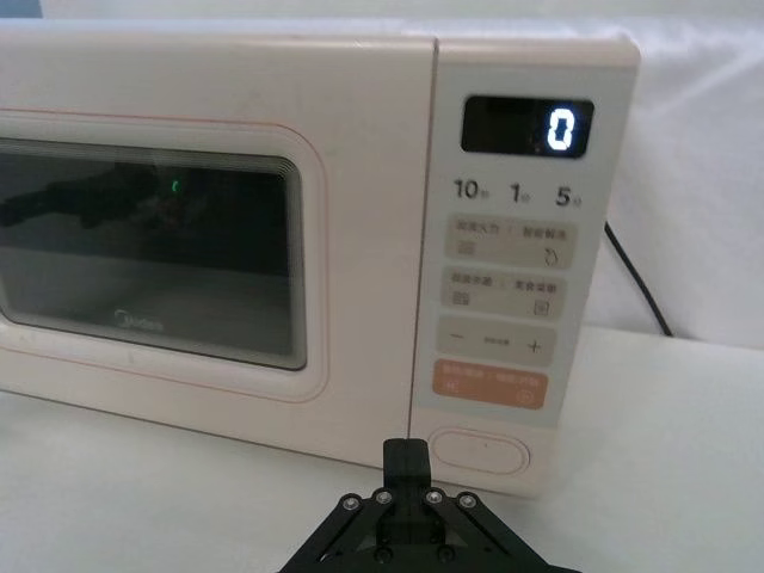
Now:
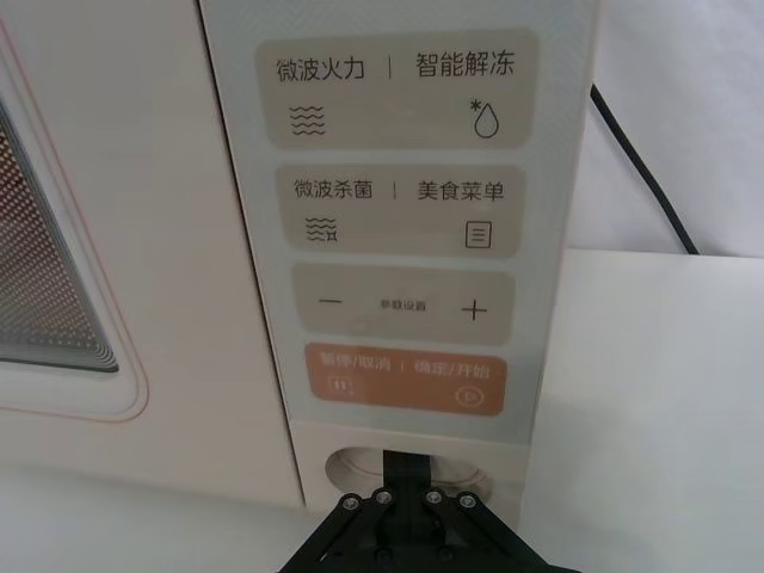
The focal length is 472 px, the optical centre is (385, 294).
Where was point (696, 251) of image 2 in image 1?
[670, 333]
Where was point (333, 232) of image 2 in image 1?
[466, 300]
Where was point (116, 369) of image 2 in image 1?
[302, 368]
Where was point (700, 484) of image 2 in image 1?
[660, 485]
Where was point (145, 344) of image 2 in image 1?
[333, 353]
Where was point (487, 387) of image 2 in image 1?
[535, 391]
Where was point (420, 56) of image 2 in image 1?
[525, 228]
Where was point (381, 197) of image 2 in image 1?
[495, 286]
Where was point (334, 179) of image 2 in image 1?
[473, 275]
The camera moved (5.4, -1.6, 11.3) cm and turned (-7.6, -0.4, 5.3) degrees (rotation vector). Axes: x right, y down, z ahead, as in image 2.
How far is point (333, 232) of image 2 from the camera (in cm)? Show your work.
Same point in image 1: (466, 300)
Lens distortion: small
Without the rotation = (466, 300) rotated by (7.6, 0.4, -5.3) degrees = (467, 229)
Shift in x = 467 − 333 = 134 px
Pixels from centre = 467 − 385 = 82 px
Depth = (focal length × move right − pixels from centre × move ahead) ÷ shift = (472 × 5.4 − 82 × 11.3) ÷ 134 = (2548.8 − 926.6) ÷ 134 = 1622.2 ÷ 134 = 12.1 cm
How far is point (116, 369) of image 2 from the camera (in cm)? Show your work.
Same point in image 1: (302, 368)
Lens distortion: small
Without the rotation = (302, 368) rotated by (7.6, 0.4, -5.3) degrees = (311, 312)
Shift in x = 311 − 116 = 195 px
Pixels from centre = 311 − 385 = -74 px
Depth = (focal length × move right − pixels from centre × move ahead) ÷ shift = (472 × 5.4 − (-74) × 11.3) ÷ 195 = (2548.8 − (-836.2)) ÷ 195 = 3385 ÷ 195 = 17.4 cm
